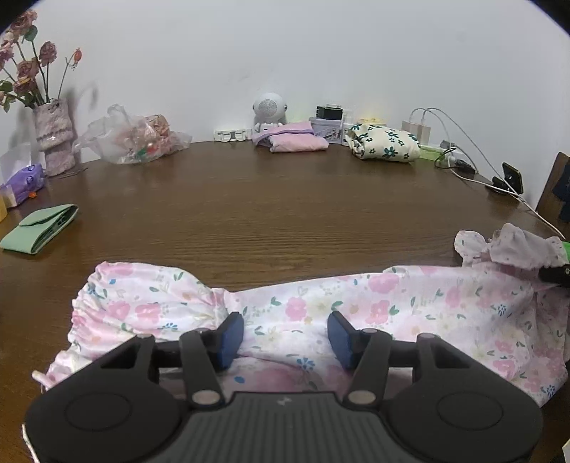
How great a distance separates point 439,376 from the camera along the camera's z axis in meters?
0.06

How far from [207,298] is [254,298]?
3.0cm

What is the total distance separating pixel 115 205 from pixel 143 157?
0.24m

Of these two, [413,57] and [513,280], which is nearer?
[513,280]

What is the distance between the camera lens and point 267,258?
0.755 feet

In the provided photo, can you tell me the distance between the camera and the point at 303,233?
26.4 cm

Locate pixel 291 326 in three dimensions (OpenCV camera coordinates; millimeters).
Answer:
(4, 39, 151)

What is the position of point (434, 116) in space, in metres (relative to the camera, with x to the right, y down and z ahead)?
(0.457, -0.437, 0.633)

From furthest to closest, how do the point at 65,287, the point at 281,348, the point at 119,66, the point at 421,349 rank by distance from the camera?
1. the point at 119,66
2. the point at 65,287
3. the point at 281,348
4. the point at 421,349

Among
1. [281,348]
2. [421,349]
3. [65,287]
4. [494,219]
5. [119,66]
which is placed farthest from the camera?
[119,66]

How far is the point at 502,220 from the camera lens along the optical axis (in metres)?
0.32

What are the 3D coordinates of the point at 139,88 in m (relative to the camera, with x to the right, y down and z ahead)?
(-0.406, -0.473, 0.537)

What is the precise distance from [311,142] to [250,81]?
0.26 meters

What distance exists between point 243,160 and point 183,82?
0.35m

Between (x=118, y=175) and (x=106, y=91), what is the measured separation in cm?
36.7

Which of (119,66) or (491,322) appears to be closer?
(491,322)

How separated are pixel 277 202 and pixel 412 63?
0.65 m

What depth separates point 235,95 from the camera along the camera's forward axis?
0.59m

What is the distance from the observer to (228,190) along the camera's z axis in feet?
1.16

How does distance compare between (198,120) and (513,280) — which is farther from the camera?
(198,120)

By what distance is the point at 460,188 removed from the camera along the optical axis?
1.378 feet

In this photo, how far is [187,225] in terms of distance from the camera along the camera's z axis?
275mm

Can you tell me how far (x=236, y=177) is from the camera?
395 millimetres
